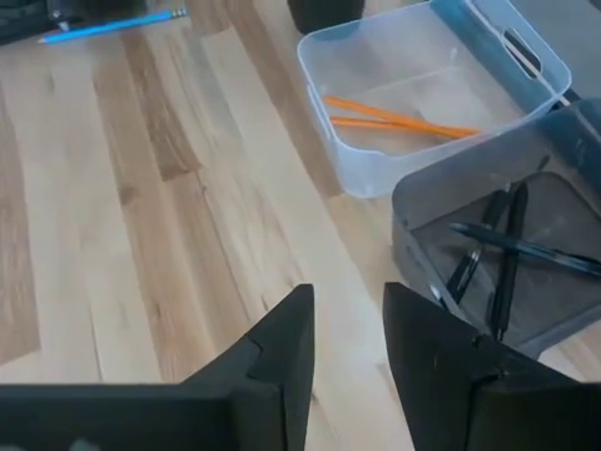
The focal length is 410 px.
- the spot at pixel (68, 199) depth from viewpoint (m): 0.40
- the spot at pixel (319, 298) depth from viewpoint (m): 0.33
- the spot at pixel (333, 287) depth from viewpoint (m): 0.33
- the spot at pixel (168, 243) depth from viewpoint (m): 0.36
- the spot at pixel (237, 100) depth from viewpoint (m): 0.44
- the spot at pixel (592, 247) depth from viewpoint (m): 0.33
